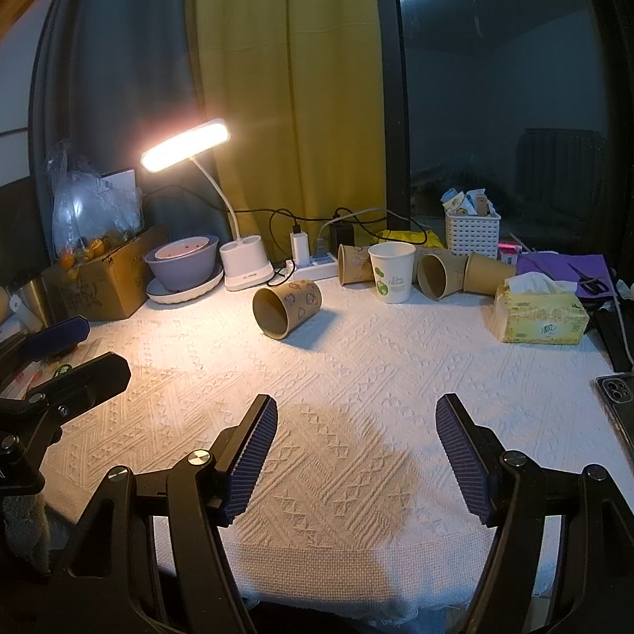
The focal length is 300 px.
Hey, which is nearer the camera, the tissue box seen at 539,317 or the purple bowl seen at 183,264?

That would be the tissue box.

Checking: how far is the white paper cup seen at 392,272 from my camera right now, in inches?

17.1 in from the camera.

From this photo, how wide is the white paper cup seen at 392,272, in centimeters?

Close to 6.0 cm.

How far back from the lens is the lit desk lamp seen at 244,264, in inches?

Looks like 22.3 in.

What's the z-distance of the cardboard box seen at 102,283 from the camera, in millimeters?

It's 408 mm away.

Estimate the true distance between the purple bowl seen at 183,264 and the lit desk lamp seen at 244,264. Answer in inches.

It's about 5.0 in.

